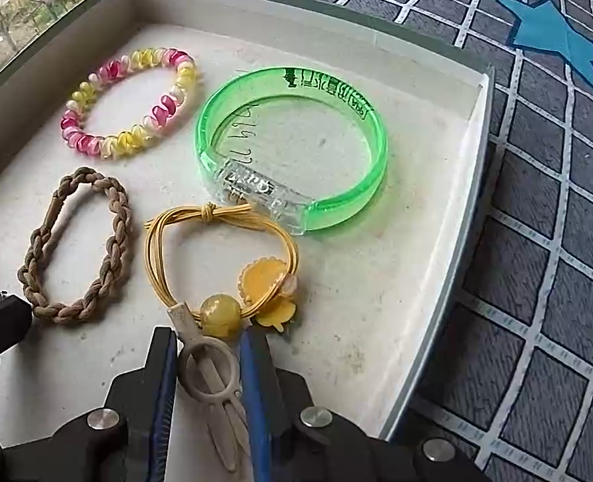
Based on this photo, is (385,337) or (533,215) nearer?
(385,337)

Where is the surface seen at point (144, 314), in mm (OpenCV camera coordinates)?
(-51, 25, 132)

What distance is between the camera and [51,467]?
53 millimetres

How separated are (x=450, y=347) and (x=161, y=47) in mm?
204

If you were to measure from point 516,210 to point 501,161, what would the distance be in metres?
0.027

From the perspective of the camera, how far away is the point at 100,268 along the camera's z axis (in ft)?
0.453

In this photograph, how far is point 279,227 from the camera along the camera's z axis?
141 mm

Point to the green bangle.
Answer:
[294, 151]

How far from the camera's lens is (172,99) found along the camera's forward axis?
6.56 inches

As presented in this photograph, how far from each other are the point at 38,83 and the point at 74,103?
2.9 centimetres

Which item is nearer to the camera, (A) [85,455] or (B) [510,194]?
(A) [85,455]

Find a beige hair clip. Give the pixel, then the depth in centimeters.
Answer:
(216, 383), 12.0 centimeters

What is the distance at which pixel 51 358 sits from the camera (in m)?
0.122

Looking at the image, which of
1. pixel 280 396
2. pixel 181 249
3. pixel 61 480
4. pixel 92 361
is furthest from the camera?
pixel 181 249

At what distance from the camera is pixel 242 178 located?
5.66 inches

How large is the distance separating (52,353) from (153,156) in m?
0.090

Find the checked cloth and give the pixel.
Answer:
(582, 197)

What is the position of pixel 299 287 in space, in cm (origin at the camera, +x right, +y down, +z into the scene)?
(0.1, 1.6, 14.1)

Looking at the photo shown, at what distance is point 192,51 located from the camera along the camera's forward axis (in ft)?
0.648

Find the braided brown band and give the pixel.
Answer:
[77, 246]

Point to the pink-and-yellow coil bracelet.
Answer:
[130, 103]

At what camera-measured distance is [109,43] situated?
0.659ft
